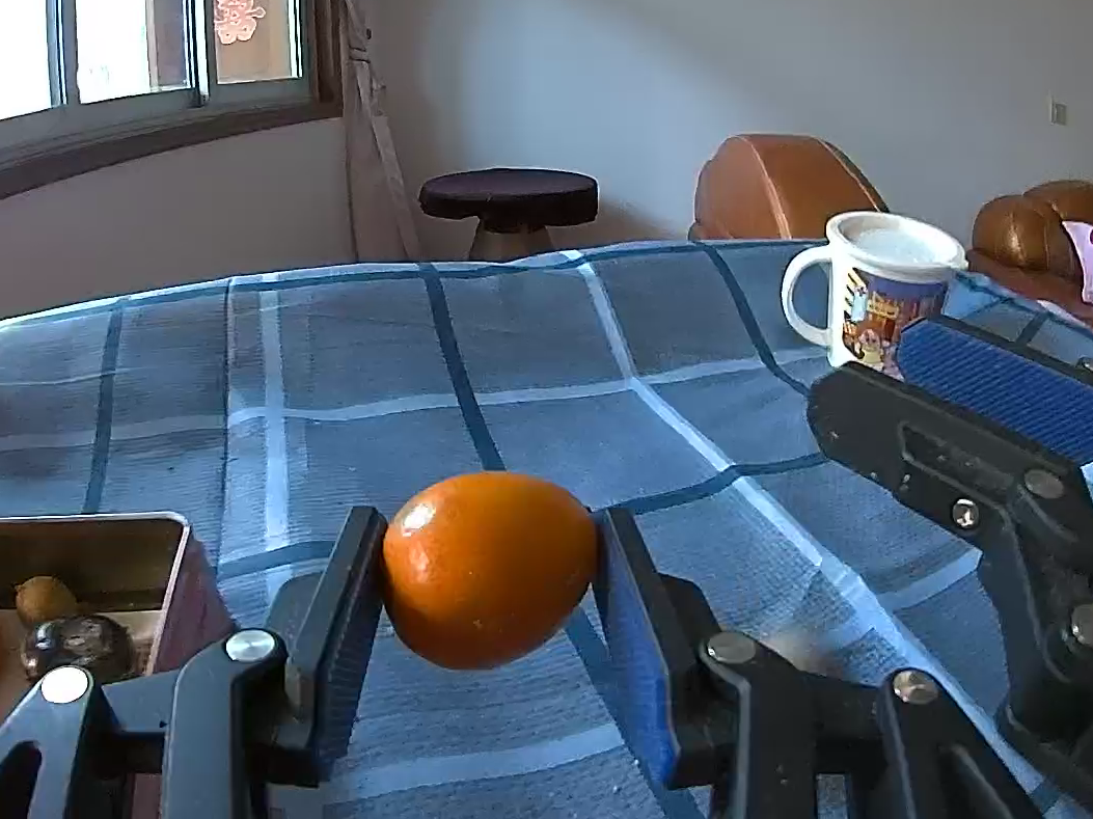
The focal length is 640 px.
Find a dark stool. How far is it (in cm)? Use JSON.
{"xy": [515, 203], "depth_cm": 204.5}
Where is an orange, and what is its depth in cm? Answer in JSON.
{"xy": [491, 560], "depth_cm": 9.7}
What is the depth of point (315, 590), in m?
0.092
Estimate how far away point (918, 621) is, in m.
0.189
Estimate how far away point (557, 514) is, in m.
0.107
